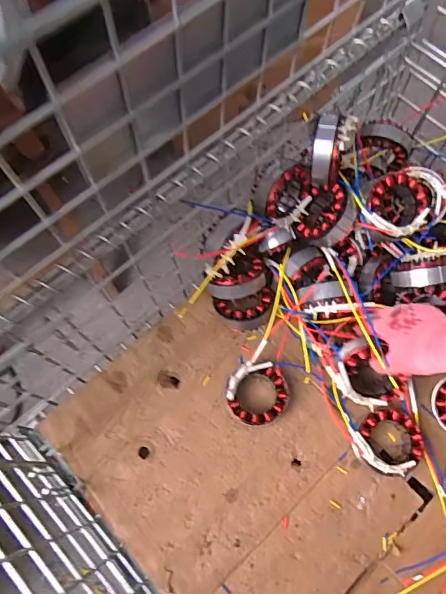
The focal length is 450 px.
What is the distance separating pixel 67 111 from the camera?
30.2 cm

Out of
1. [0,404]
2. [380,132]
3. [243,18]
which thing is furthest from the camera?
[380,132]

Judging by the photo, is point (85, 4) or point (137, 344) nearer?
point (85, 4)

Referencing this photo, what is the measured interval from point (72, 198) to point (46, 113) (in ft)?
0.309

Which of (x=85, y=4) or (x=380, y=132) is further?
(x=380, y=132)

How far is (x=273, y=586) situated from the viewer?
22.32 inches

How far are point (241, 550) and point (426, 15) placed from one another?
2.426ft

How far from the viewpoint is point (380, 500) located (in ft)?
1.985

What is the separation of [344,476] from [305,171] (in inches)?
16.21

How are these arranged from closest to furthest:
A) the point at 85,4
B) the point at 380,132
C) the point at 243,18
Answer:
the point at 85,4, the point at 243,18, the point at 380,132

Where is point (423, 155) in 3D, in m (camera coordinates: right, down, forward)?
(0.339, -0.240, 0.763)

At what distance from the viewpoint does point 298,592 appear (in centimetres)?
56.5

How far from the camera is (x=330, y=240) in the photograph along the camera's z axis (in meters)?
0.601

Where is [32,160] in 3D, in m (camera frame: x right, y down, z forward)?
(-0.134, -0.095, 0.316)

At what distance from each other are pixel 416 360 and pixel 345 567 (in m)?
0.289

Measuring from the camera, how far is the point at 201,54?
359 mm

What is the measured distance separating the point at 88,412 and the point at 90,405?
0.034 ft

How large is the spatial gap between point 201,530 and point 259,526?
0.249 feet

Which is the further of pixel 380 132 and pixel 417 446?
pixel 380 132

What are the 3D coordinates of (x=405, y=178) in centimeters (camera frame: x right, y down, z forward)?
(24.1, -15.8, 59.8)

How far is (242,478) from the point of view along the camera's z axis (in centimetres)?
61.7

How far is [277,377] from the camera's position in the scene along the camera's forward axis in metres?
0.633

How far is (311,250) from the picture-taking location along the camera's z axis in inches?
24.79
